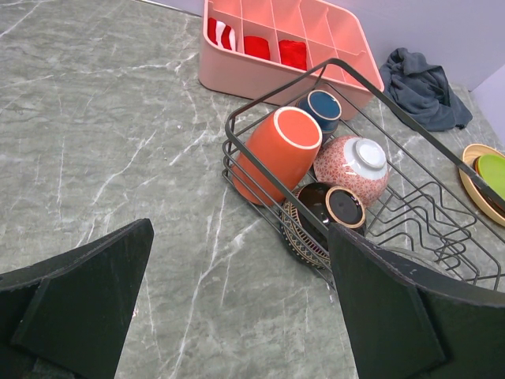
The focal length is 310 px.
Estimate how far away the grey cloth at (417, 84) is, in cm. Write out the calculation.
True size ≈ 23.7 cm
Edges: (387, 59), (466, 125)
Size in the image = √((466 - 387)² + (125 - 59)²) = 103 px
Depth = focal length × true size / size in the image = 310 × 23.7 / 103 = 71.3 cm
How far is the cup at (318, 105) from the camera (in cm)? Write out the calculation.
True size ≈ 5.5 cm
Edges: (308, 93), (337, 125)
Size in the image = √((337 - 308)² + (125 - 93)²) = 43 px
Depth = focal length × true size / size in the image = 310 × 5.5 / 43 = 39.7 cm
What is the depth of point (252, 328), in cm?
33.4
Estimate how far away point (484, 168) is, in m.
0.60
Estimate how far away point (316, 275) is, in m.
0.39
